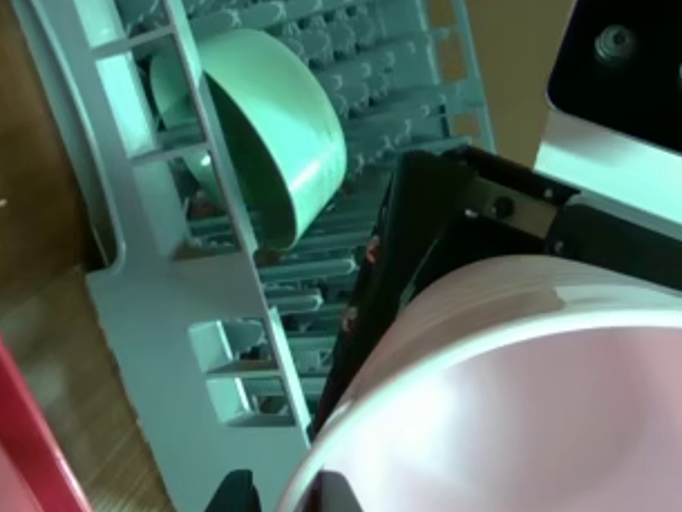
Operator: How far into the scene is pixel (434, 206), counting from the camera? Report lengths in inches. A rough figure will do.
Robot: Looks like 7 inches.
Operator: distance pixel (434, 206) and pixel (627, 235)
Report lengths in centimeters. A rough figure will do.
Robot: 4 centimeters
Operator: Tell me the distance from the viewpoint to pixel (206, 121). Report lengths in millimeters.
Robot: 313 millimeters, roughly.
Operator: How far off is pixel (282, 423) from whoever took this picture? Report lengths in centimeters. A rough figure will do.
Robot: Approximately 37 centimeters.
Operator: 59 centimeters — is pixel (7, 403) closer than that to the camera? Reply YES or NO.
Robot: YES
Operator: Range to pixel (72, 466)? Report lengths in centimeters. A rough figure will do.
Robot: Estimated at 35 centimeters.
